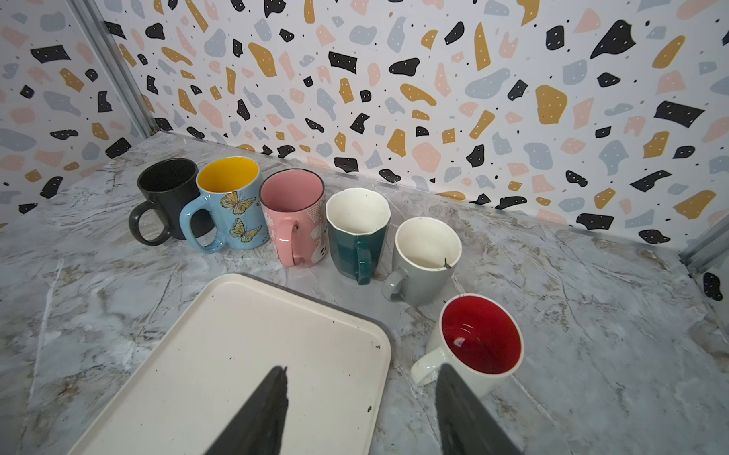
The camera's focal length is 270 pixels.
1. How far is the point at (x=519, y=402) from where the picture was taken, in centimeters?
Its depth is about 31.7 cm.
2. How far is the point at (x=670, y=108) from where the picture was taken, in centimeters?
Its depth is about 38.4 cm.
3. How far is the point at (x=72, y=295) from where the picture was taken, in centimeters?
Its depth is about 37.6 cm.
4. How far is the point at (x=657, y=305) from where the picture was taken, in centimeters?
Its depth is about 40.9 cm.
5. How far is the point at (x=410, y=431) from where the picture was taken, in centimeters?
Its depth is about 29.2 cm.
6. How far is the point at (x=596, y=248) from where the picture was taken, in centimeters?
Its depth is about 47.8 cm.
